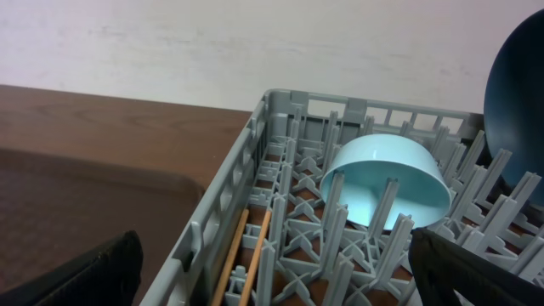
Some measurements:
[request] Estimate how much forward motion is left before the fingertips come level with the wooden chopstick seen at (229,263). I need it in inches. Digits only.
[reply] 4.7
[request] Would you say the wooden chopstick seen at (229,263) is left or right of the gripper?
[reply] left
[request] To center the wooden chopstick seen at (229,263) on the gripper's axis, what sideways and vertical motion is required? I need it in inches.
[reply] left: 1.5, then down: 5.2
